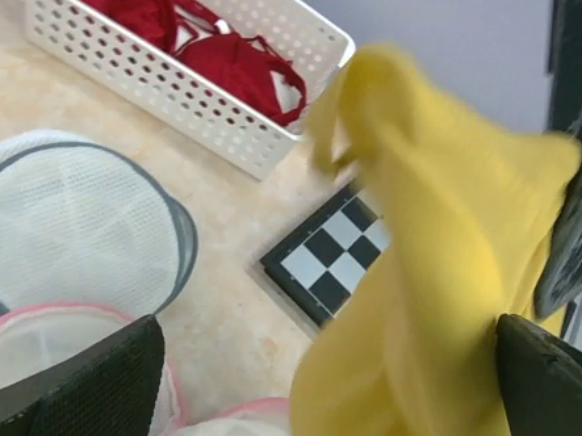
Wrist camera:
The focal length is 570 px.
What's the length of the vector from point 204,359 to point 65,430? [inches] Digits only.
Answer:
15.6
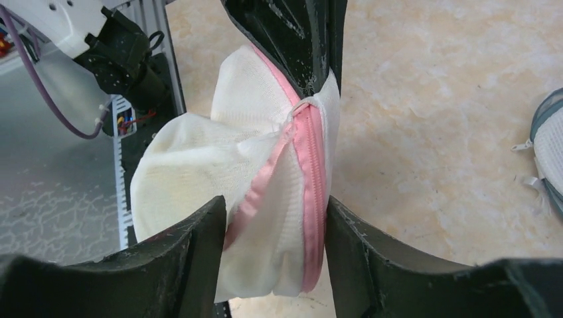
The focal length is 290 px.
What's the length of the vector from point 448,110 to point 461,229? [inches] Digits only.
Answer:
6.1
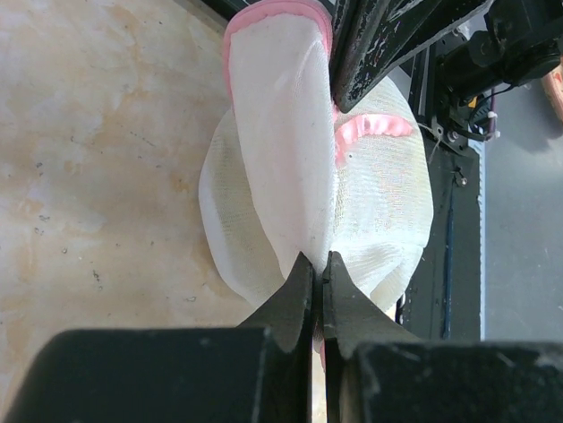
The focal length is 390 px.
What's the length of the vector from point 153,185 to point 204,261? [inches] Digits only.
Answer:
2.2
